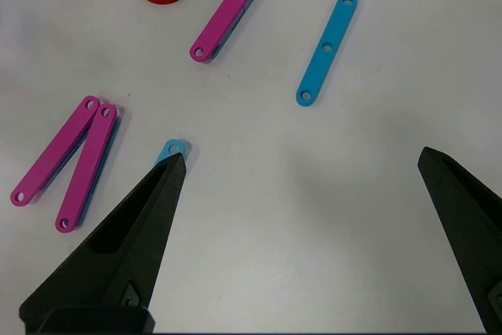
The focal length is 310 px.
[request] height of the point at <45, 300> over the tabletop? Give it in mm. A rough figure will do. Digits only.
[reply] 207
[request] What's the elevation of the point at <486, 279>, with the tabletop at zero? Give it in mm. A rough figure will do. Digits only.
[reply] 174
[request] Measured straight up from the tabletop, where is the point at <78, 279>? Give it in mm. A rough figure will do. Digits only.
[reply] 202
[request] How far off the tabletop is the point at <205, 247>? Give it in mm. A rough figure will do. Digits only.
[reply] 0
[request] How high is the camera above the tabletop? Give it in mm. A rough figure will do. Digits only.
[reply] 270
